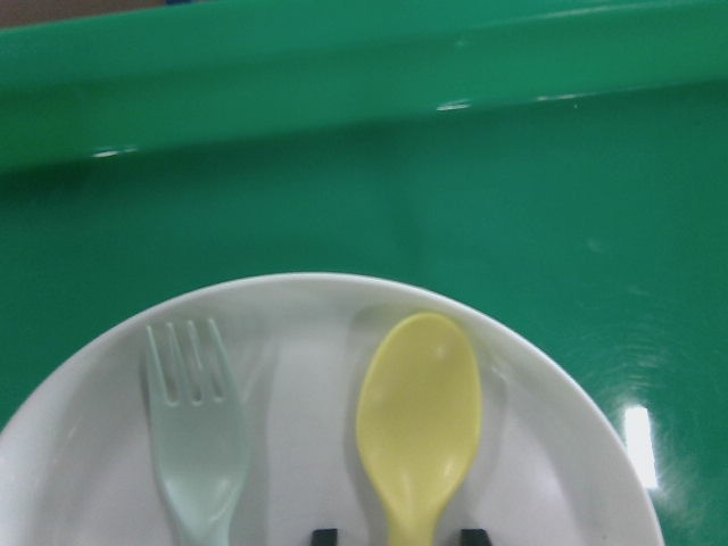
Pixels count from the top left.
> Is the camera more than 2.5 inches away from the fork?
Yep.
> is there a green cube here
Nope.
> which is deeper pixel <532, 166> or pixel <58, 375>
Answer in a sentence.
The farther one is pixel <532, 166>.
> Where along the depth axis is the plate located at <308, 330>, counting from the camera? (Unit: inches) Round it. Tell me briefly.
6 inches or so.
